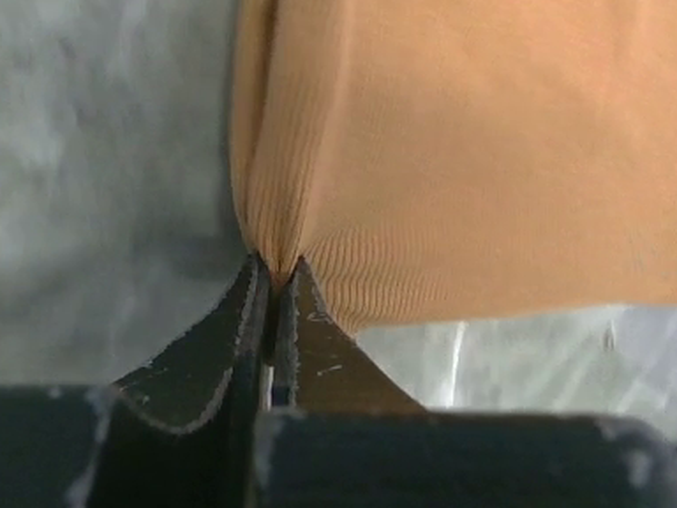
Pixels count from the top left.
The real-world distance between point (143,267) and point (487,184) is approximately 9.8 cm.
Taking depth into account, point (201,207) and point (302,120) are 3.0 cm apart.
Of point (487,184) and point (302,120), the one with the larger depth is point (487,184).
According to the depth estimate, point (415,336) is 21.5 cm from the camera.
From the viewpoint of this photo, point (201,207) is 15.4 cm away.
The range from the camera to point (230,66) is 14.3 cm.
